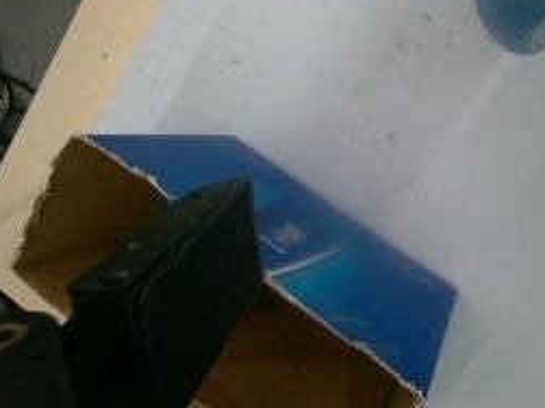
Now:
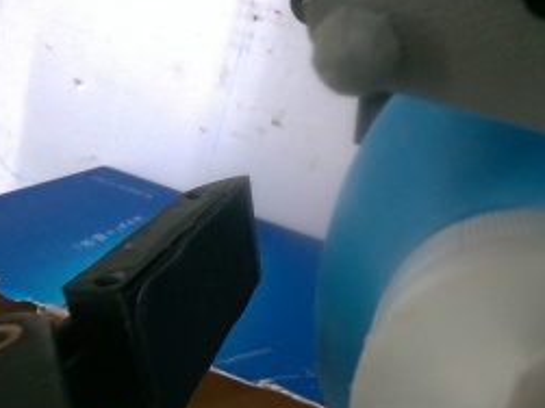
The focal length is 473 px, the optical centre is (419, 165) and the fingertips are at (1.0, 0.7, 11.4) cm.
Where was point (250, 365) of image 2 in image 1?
[349, 328]
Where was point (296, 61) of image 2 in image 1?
[426, 90]
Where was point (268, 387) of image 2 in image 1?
[363, 350]
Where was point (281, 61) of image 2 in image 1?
[411, 88]
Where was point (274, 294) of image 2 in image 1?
[356, 275]
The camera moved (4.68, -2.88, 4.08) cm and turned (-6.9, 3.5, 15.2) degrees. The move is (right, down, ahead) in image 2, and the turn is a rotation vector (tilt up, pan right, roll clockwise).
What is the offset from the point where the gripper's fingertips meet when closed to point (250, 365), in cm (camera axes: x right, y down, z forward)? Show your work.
Same point in image 1: (349, 328)
Lens distortion: small
Without the rotation = (349, 328) rotated by (6.9, -3.5, -15.2) degrees = (359, 284)
Parallax in x = 359 - 250 = 109 px
Pixels from centre = 359 - 419 = -60 px
Depth = (focal length · move right - pixels from centre · move ahead) / parallax = (473 · 4.68 - (-60) · 4.08) / 109 = (2213.64 - (-244.8)) / 109 = 2458.44 / 109 = 22.6 cm
Right of the camera = (x - centre x) · depth / focal length = (250 - 419) · 22.6 / 473 = -8.1 cm
Down from the camera = (y - centre y) · depth / focal length = (365 - 165) · 22.6 / 473 = 9.6 cm
From the fingertips = (right, down, depth) - fingertips = (-8.1, 9.6, 22.6) - (1.0, 0.7, 11.4) = (-9.1, 8.9, 11.2) cm
If I closed now, would that point be between the fingertips? no
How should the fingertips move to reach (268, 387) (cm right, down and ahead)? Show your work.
Same point in image 1: (363, 350)
Lens distortion: small
Without the rotation = (363, 350) rotated by (6.9, -3.5, -15.2) degrees = (378, 300)
Parallax in x = 378 - 268 = 110 px
Pixels from centre = 378 - 419 = -41 px
Depth = (focal length · move right - pixels from centre · move ahead) / parallax = (473 · 4.68 - (-41) · 4.08) / 110 = (2213.64 - (-167.28)) / 110 = 2380.92 / 110 = 21.6 cm
Right of the camera = (x - centre x) · depth / focal length = (268 - 419) · 21.6 / 473 = -6.9 cm
Down from the camera = (y - centre y) · depth / focal length = (387 - 165) · 21.6 / 473 = 10.1 cm
From the fingertips = (right, down, depth) - fingertips = (-6.9, 10.1, 21.6) - (1.0, 0.7, 11.4) = (-7.9, 9.4, 10.2) cm
If I closed now, would that point be between the fingertips? no
